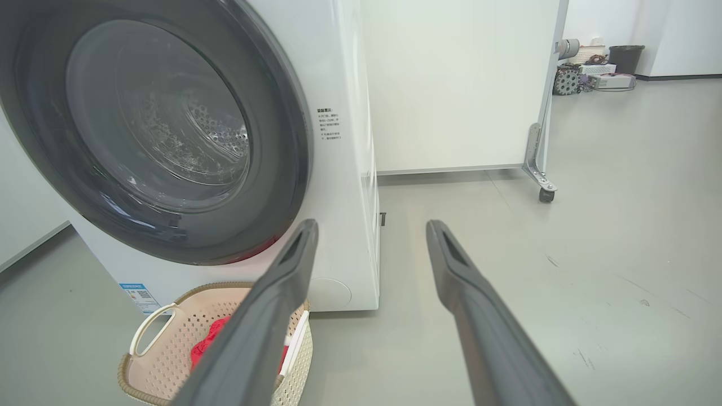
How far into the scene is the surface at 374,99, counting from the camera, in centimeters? 89.9 cm.
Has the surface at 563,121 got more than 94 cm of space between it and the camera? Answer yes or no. Yes.
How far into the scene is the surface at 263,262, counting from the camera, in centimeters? 49.9 cm.
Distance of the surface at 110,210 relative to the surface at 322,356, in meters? 0.438 m.
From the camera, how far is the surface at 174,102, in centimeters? 40.4 cm.
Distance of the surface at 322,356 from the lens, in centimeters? 51.9 cm.
